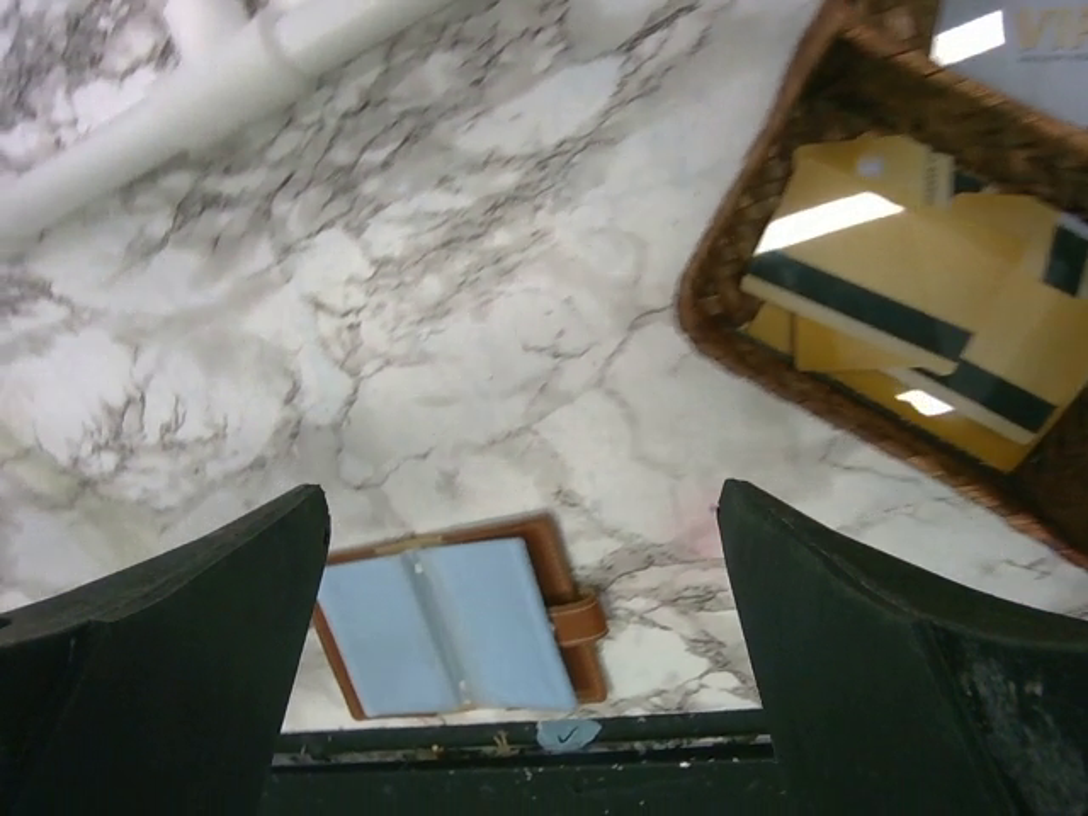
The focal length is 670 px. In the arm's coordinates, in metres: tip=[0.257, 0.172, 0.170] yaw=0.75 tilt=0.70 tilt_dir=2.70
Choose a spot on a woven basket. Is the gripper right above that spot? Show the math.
Woven basket: at (862, 75)
Spot straight below the gripper: (638, 377)
Offset right in the picture ~ 0.075 m
Offset up in the picture ~ 0.104 m
Picture right, in the arm's axes = (cos(yaw), sin(yaw)) = (cos(0.75), sin(0.75)) = (0.732, 0.682)
Picture up, in the arm's axes = (-sin(yaw), cos(yaw)) = (-0.682, 0.732)
Move = offset right * picture right + offset up * picture up = 0.075 * (0.732, 0.682) + 0.104 * (-0.682, 0.732) = (-0.016, 0.127) m
Goal = tip + move = (0.257, 0.172) + (-0.016, 0.127) = (0.241, 0.299) m
Distance to move = sqrt((-0.016)**2 + 0.127**2) = 0.128 m
Lined up (within 0.02 m)? 0.128 >= 0.02, so no
